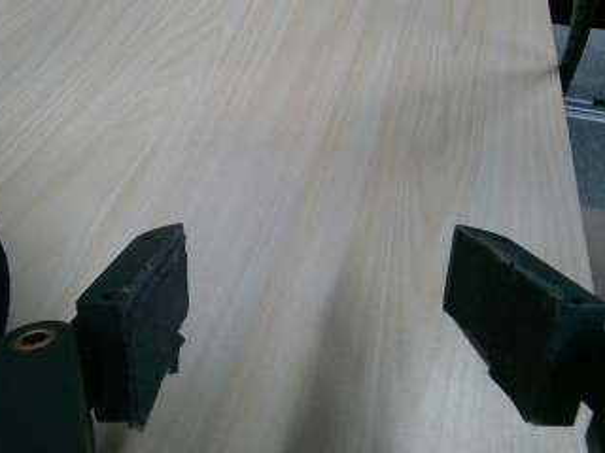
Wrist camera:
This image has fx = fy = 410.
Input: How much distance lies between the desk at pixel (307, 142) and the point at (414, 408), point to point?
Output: 14.6 centimetres
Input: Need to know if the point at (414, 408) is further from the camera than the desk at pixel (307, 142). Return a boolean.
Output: false
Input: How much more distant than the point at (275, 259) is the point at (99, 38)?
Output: 10.7 centimetres
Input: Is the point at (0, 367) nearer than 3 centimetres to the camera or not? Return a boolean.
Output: false
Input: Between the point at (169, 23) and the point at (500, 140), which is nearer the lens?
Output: the point at (500, 140)
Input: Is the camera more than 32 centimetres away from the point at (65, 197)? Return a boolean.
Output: false
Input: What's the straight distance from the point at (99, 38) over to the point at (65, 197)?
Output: 15.5 centimetres
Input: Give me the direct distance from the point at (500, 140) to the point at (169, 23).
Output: 24.9 centimetres
